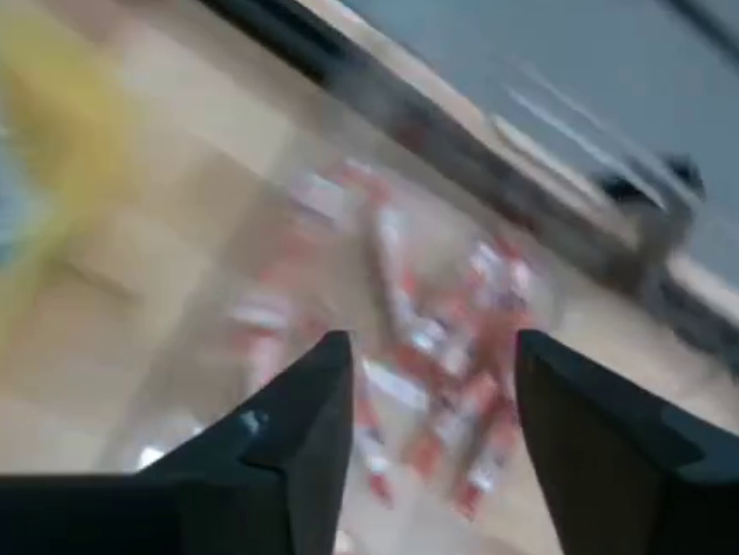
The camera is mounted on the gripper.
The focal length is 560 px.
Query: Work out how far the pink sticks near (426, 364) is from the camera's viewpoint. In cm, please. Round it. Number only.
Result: 26
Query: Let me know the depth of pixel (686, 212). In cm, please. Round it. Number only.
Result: 27
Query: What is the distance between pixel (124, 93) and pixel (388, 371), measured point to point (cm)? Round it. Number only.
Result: 17
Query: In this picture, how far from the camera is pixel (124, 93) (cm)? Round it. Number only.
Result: 25
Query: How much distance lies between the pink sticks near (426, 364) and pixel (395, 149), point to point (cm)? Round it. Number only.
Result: 10
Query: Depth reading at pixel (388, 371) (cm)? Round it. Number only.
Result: 26
